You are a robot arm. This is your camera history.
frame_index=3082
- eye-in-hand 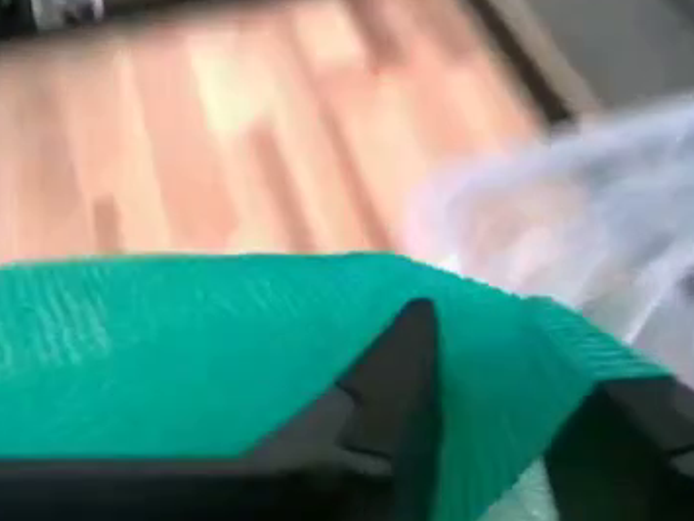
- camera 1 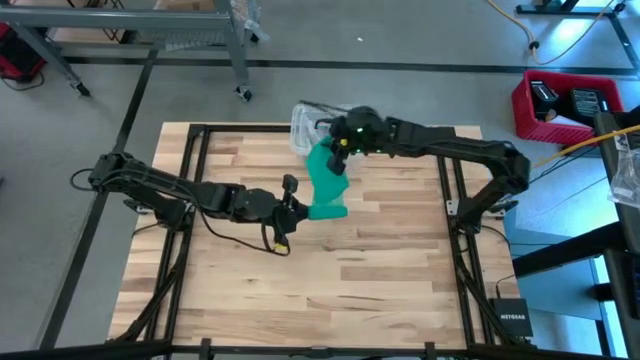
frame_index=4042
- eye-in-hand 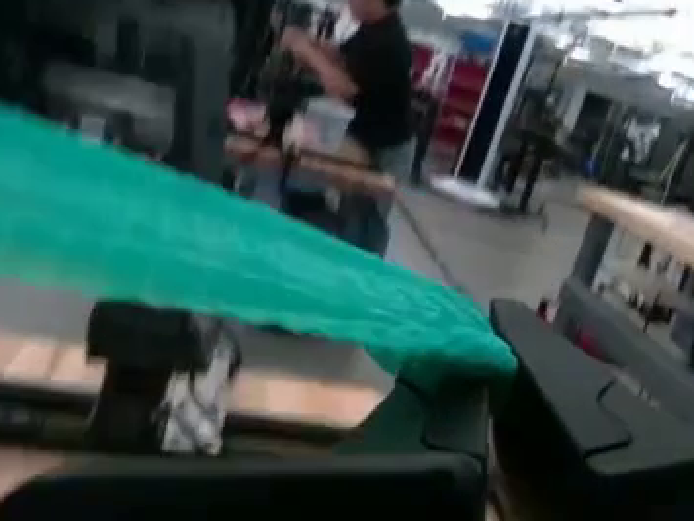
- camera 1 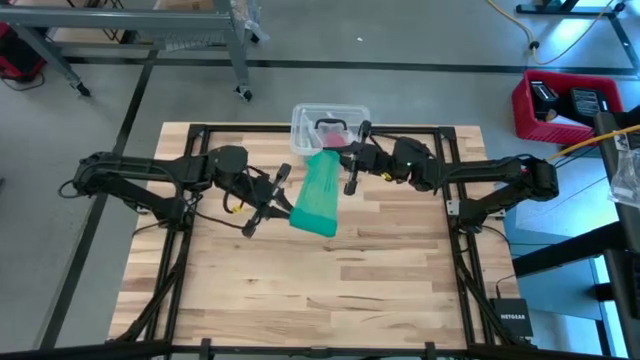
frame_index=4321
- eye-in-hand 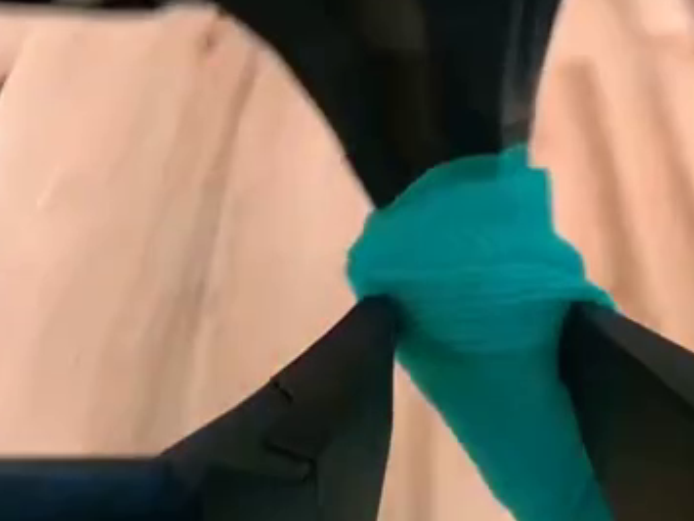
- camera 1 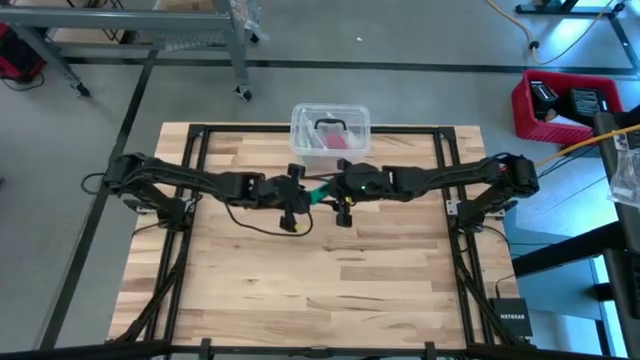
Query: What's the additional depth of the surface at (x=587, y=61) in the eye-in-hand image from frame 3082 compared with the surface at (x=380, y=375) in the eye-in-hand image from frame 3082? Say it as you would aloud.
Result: one hundred fifty-five centimetres
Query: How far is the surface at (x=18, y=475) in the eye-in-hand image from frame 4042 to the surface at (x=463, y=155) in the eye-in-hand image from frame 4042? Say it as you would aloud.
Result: four hundred thirty centimetres
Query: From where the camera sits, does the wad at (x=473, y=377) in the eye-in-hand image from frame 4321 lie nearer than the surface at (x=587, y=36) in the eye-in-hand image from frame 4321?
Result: yes
